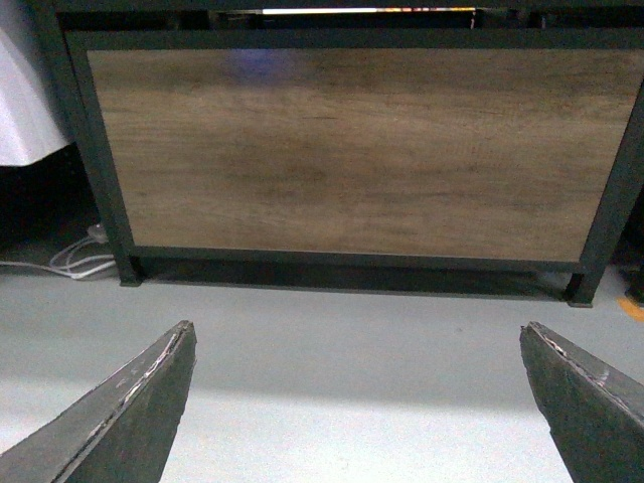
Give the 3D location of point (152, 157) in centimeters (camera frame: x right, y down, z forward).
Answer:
(-32.8, -17.2, 77.1)

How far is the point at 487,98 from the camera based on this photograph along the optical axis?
0.673 m

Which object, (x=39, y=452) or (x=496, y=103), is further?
(x=496, y=103)

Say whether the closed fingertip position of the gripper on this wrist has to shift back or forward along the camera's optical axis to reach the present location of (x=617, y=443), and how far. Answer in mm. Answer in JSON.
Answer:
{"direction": "back", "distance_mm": 29}

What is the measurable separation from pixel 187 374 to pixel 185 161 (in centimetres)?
74.4

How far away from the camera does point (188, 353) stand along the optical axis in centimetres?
9.6

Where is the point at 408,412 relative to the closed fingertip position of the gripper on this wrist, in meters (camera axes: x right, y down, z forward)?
(0.137, 0.257, 0.573)

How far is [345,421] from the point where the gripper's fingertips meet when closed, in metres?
0.622

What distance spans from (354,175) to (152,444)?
71.0 cm

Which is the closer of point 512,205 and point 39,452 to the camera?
point 39,452

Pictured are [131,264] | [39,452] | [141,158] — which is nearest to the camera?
[39,452]

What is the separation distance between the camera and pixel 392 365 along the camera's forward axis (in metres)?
0.756

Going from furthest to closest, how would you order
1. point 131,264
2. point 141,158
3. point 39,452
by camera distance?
point 131,264, point 141,158, point 39,452

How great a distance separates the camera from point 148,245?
2.894 feet

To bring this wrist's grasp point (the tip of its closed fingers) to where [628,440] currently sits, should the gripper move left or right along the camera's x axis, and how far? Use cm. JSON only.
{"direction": "right", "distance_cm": 4.5}

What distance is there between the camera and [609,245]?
2.602 ft

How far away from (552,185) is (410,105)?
1.028 ft

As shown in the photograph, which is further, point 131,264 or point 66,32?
point 131,264

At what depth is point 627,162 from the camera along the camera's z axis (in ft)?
2.292

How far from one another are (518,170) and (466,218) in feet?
0.419

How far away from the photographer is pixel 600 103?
2.153 ft

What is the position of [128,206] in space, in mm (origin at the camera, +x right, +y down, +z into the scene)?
(-406, -83, 834)

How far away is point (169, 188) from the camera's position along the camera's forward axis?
809 millimetres

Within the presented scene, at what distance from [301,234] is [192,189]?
0.237m

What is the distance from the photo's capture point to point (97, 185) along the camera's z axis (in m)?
0.805

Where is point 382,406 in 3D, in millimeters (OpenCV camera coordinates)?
(104, 274, 685)

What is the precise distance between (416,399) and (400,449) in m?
0.099
